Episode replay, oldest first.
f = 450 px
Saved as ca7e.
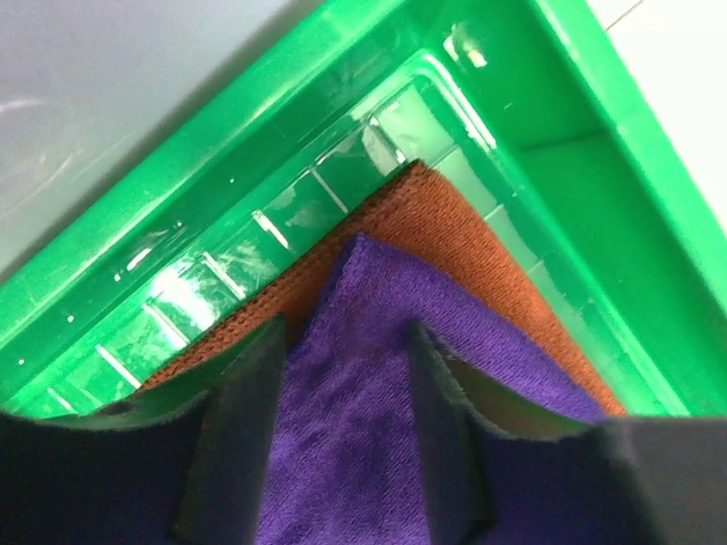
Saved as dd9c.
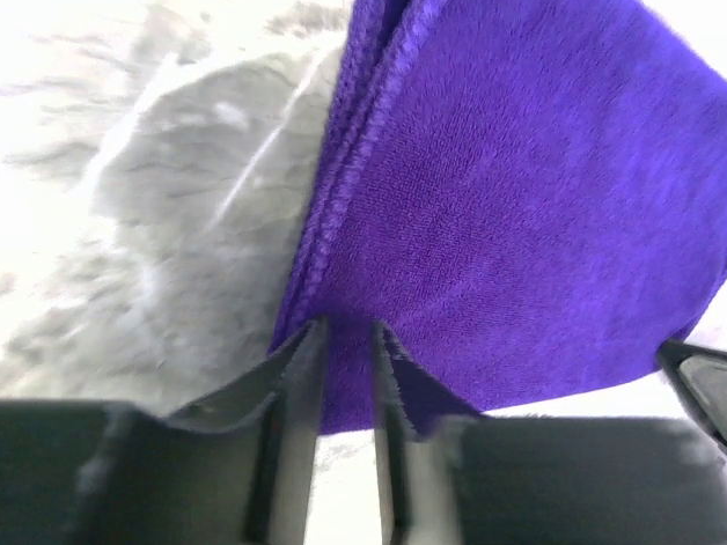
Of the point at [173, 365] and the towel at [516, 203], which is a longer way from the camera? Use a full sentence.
Of the point at [173, 365] and the towel at [516, 203], the one with the larger depth is the towel at [516, 203].
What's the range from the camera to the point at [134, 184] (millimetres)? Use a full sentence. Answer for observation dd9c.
The photo places the point at [134, 184] at a depth of 111 mm.
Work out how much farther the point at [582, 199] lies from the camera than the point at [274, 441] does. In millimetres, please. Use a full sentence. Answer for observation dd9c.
The front-to-back separation from the point at [274, 441] back to the point at [582, 199] is 128 mm.
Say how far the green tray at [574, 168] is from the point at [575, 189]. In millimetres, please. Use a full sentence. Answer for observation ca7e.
The estimated distance from the point at [575, 189] to the green tray at [574, 168] is 9 mm.
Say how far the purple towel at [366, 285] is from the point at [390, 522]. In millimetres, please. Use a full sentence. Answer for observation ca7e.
The purple towel at [366, 285] and the point at [390, 522] sit about 80 mm from each other.
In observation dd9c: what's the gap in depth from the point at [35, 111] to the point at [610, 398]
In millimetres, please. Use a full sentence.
The point at [610, 398] is farther from the camera than the point at [35, 111] by 226 mm.
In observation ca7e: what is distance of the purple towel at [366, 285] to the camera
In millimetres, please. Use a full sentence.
Looking through the camera, the purple towel at [366, 285] is about 142 mm away.
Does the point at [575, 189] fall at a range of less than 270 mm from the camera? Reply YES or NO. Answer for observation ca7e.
YES
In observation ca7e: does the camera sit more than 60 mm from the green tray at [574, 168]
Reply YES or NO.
YES
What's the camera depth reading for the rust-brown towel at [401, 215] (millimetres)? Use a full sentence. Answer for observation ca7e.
Looking through the camera, the rust-brown towel at [401, 215] is about 147 mm away.
